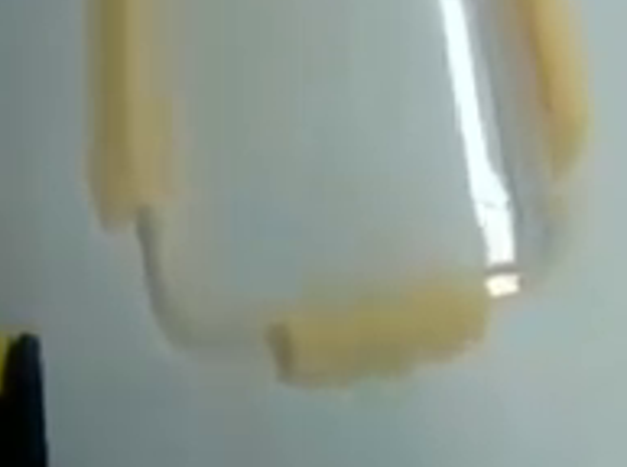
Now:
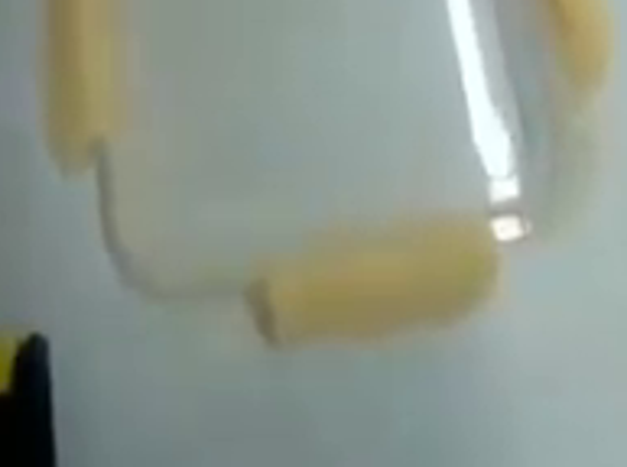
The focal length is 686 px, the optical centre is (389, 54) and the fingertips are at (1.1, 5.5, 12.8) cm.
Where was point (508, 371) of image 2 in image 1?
[498, 408]
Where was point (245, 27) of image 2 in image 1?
[272, 108]
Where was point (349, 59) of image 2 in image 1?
[364, 139]
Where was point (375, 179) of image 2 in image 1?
[382, 243]
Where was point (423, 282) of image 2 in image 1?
[423, 333]
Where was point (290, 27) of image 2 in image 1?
[313, 109]
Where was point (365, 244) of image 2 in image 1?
[374, 300]
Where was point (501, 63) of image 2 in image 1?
[498, 142]
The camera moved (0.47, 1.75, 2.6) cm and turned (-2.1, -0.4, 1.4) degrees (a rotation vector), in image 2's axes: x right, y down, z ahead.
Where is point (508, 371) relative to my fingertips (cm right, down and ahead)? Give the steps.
Same point in image 1: (498, 408)
Lens distortion: too large to triangulate
Depth by eye: about 17.9 cm
Right of the camera: about 3.4 cm
Down from the camera: about 9.1 cm
Offset = (right, down, depth) - fingertips = (3.4, 9.1, 17.9) - (1.1, 5.5, 12.8) = (2.3, 3.6, 5.1) cm
Between the fingers? no
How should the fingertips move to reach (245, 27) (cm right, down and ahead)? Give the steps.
Same point in image 1: (272, 108)
Lens distortion: small
Without the rotation = (272, 108) rotated by (2.1, 0.4, -1.4) degrees = (278, 85)
Shift in y = 85 - 27 = 58 px
Pixels from centre = 85 - 54 = 31 px
Depth = (focal length * move down - pixels from centre * move ahead) / shift = (686 * 1.75 - 31 * 2.6) / 58 = (1200.5 - 80.6) / 58 = 1119.9 / 58 = 19.3 cm
Right of the camera = (x - centre x) * depth / focal length = (245 - 389) * 19.3 / 686 = -4.1 cm
Down from the camera = (y - centre y) * depth / focal length = (27 - 54) * 19.3 / 686 = -0.8 cm
Offset = (right, down, depth) - fingertips = (-4.1, -0.8, 19.3) - (1.1, 5.5, 12.8) = (-5.2, -6.3, 6.5) cm
Between the fingers? no
